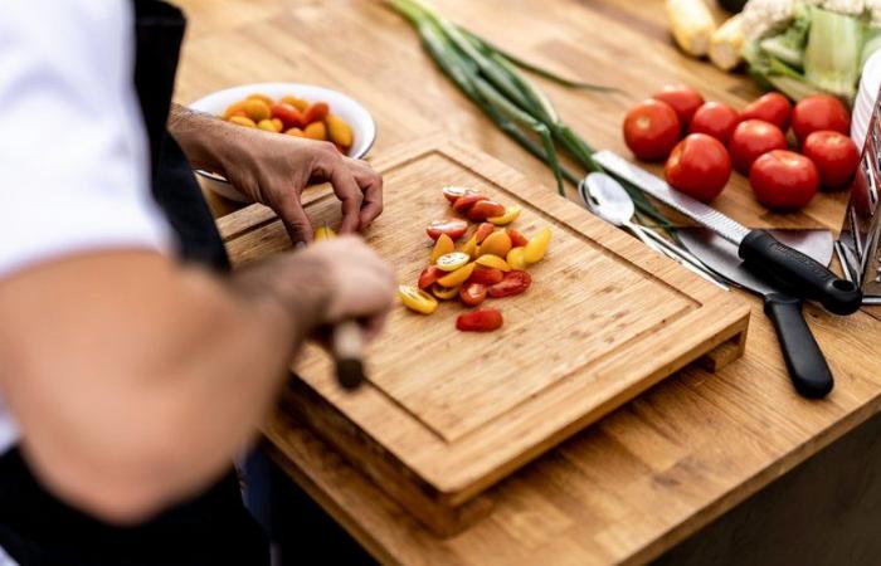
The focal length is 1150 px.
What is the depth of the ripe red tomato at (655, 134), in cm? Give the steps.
Edges: (652, 98), (652, 162)
True size ≈ 9.4 cm
Size in the image = 162 - 98 = 64 px
Depth = focal length × true size / size in the image = 1150 × 9.4 / 64 = 168.9 cm
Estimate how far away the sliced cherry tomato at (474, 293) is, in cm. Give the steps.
Edges: (459, 294), (487, 294)
True size ≈ 3.0 cm
Size in the image = 487 - 459 = 28 px
Depth = focal length × true size / size in the image = 1150 × 3.0 / 28 = 123.2 cm
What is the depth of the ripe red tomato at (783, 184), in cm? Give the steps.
Edges: (748, 179), (819, 179)
True size ≈ 9.6 cm
Size in the image = 819 - 748 = 71 px
Depth = focal length × true size / size in the image = 1150 × 9.6 / 71 = 155.5 cm
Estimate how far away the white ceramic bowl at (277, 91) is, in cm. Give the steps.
Edges: (196, 173), (365, 108)
True size ≈ 26.4 cm
Size in the image = √((365 - 196)² + (173 - 108)²) = 181 px
Depth = focal length × true size / size in the image = 1150 × 26.4 / 181 = 167.7 cm
